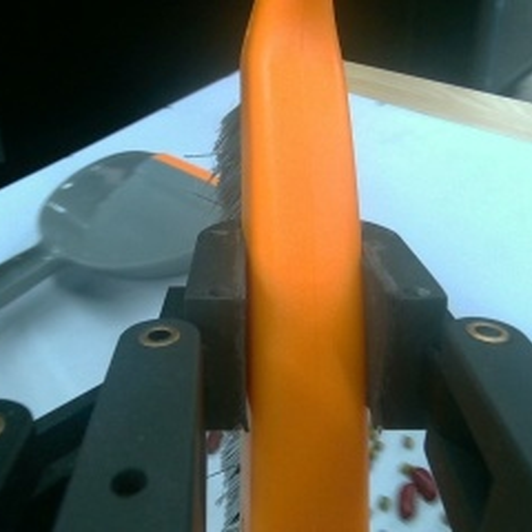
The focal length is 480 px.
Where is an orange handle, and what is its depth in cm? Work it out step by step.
Location: (307, 437)
Edges: (249, 266), (360, 266)
Size in the image = 360 - 249 = 111 px
Physical size ~ 2.0 cm
Depth = focal length * physical size / size in the image = 480 * 2.0 / 111 = 8.6 cm
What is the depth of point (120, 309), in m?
0.317
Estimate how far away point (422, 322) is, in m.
0.077
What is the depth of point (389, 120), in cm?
43.9
